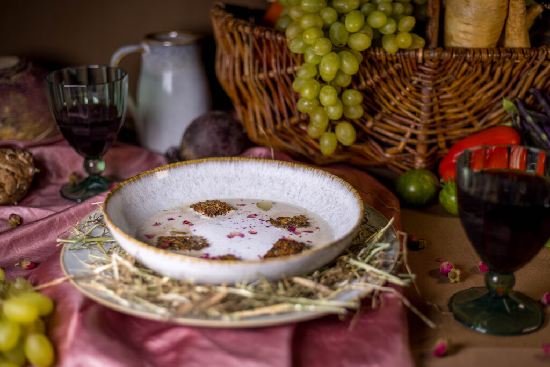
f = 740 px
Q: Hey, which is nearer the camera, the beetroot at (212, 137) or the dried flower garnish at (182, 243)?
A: The dried flower garnish
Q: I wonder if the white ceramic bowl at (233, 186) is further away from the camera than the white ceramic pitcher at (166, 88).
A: No
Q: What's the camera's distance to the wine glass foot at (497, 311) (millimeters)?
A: 604 mm
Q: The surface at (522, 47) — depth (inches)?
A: 30.1 in
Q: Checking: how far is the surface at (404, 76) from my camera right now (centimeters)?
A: 79.0 cm
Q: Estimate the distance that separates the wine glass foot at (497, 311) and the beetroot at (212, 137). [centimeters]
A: 39.4 cm
